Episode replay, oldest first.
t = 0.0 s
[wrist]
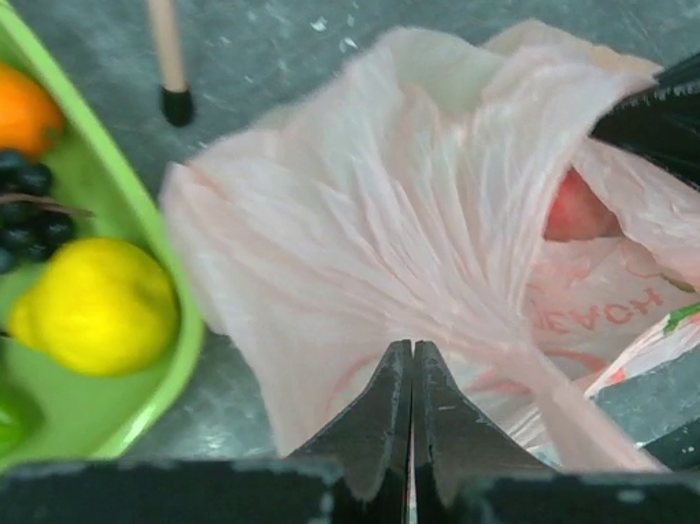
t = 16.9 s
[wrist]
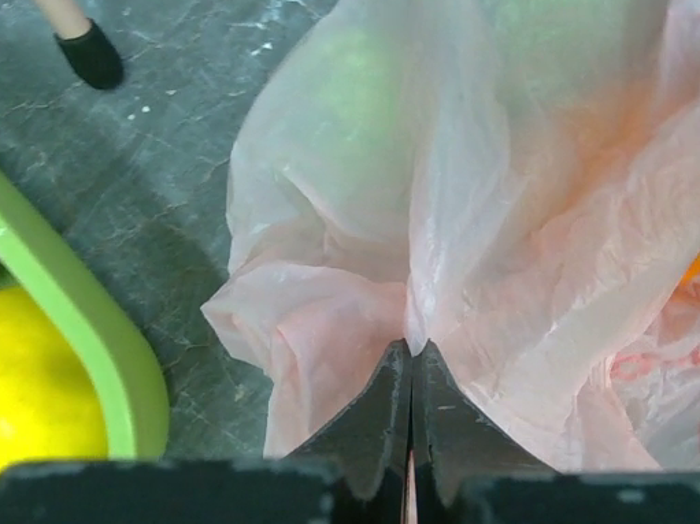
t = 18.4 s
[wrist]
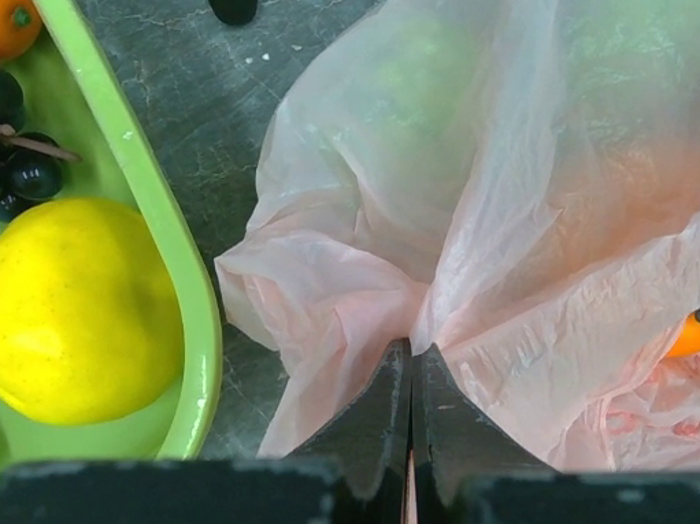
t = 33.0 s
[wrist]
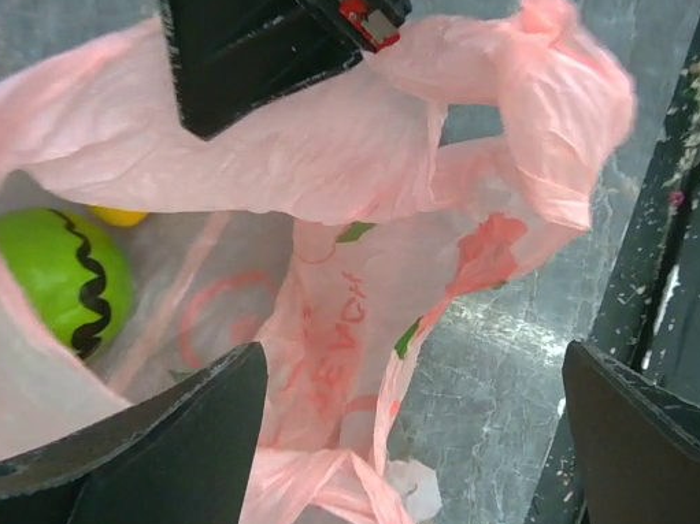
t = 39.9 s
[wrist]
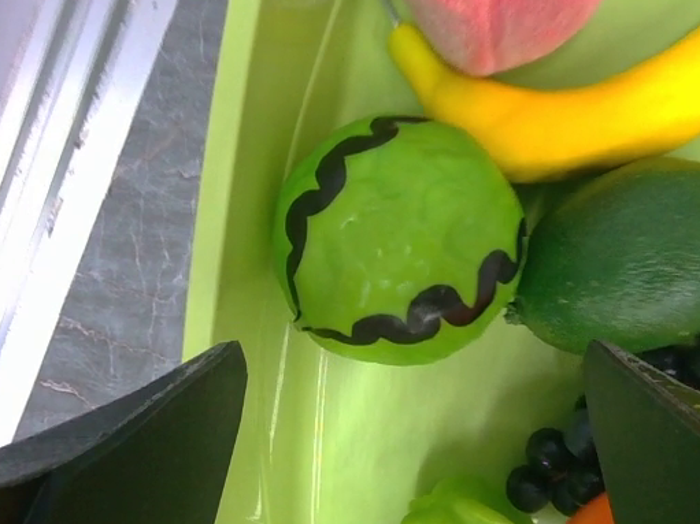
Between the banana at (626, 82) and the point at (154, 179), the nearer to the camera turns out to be the banana at (626, 82).
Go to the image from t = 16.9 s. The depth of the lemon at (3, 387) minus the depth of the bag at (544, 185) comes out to 5.1 cm.
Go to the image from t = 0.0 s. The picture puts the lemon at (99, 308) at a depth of 30.5 cm.
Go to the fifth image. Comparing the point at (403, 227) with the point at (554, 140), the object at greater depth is the point at (554, 140).
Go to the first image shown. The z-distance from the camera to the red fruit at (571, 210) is 30.6 cm.
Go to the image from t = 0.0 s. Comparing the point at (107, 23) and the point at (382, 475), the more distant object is the point at (107, 23).
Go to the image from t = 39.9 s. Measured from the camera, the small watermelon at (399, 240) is 16.1 cm away.
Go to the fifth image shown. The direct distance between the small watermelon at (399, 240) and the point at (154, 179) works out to 13.4 cm.
